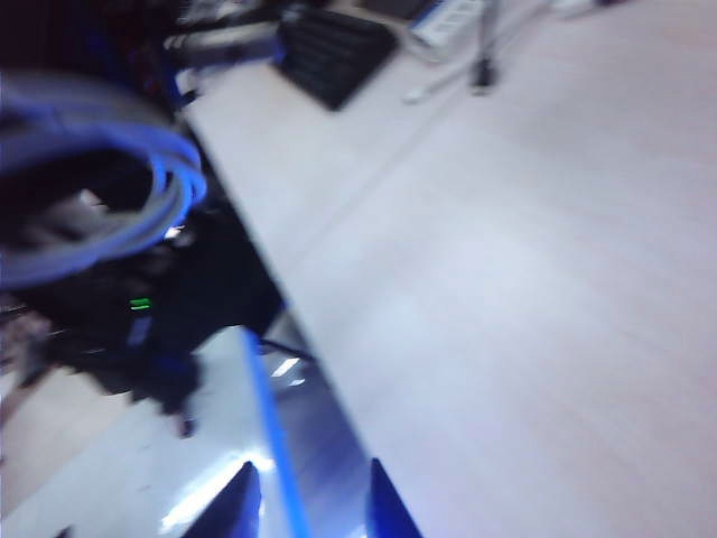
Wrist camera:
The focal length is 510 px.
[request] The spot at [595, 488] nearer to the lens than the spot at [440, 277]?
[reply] yes
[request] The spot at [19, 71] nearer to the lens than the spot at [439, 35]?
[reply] yes
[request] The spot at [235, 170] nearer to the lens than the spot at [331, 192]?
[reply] no
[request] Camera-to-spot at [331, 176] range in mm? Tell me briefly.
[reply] Approximately 629 mm.
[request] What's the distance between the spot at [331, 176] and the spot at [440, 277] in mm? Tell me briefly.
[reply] Around 263 mm, point to point.
